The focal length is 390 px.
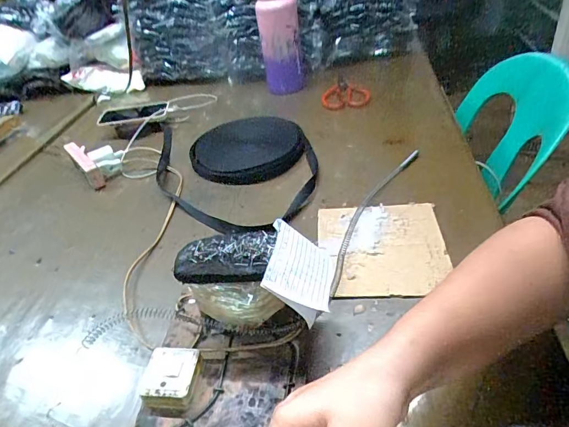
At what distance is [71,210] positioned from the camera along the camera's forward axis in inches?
25.40

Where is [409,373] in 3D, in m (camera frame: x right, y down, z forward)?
(0.077, 0.099, 0.242)

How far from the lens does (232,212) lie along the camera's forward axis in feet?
1.944

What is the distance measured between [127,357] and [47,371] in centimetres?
8.7

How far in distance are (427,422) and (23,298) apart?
1.602 feet

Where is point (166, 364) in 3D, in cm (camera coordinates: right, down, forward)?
(-10.7, 13.7, 35.7)

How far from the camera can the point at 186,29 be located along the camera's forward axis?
2.752 ft

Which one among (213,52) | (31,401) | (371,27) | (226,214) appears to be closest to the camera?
(31,401)

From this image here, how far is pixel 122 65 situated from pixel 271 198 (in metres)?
0.586

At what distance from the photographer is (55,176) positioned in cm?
72.7

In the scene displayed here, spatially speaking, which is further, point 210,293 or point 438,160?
point 438,160

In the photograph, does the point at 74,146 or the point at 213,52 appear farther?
the point at 213,52

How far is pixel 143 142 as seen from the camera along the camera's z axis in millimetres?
799

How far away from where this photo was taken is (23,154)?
31.97 inches

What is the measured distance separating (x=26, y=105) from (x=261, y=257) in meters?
0.893

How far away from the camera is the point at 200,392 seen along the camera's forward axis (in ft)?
1.167

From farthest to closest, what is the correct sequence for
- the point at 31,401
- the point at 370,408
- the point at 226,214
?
the point at 226,214 > the point at 31,401 > the point at 370,408

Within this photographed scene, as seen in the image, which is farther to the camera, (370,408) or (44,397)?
(44,397)

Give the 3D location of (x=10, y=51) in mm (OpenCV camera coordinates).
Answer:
(-637, -376, 914)

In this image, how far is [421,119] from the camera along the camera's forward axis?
106.8 centimetres

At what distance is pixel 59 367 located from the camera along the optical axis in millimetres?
420

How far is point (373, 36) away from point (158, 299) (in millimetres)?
837

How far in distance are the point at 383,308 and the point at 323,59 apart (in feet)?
2.373
